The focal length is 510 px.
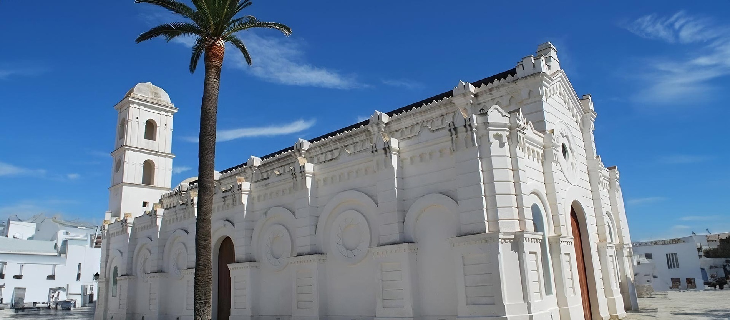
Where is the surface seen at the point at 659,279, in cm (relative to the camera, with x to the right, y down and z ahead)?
(3254, 1316, 5609)

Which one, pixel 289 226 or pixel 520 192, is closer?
pixel 520 192

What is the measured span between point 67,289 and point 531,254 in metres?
62.3

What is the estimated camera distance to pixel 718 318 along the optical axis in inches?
719

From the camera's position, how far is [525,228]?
14.9 metres

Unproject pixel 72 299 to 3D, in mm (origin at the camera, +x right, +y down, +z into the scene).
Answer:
(-34820, 16621, 60500)

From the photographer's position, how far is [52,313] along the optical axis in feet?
144

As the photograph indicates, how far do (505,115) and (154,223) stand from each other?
74.3 ft

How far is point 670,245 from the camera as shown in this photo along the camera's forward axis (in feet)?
187

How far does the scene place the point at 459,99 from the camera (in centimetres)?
2150

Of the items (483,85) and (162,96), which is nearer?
(483,85)

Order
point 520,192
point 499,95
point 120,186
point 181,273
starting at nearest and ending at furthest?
point 520,192 → point 499,95 → point 181,273 → point 120,186

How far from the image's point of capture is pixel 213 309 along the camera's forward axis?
78.7 feet

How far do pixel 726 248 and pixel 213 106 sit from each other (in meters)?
65.1

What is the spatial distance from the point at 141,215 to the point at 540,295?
84.3 ft

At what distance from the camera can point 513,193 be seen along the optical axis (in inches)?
595

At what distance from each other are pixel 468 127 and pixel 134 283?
25334 mm

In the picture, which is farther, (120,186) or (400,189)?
(120,186)

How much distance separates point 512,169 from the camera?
15.4m

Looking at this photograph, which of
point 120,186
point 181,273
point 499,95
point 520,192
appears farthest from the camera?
point 120,186

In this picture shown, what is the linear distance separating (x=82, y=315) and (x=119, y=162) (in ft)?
40.9

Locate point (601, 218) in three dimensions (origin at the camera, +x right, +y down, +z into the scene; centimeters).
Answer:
(1010, 250, 2170)

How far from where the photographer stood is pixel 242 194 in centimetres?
2314
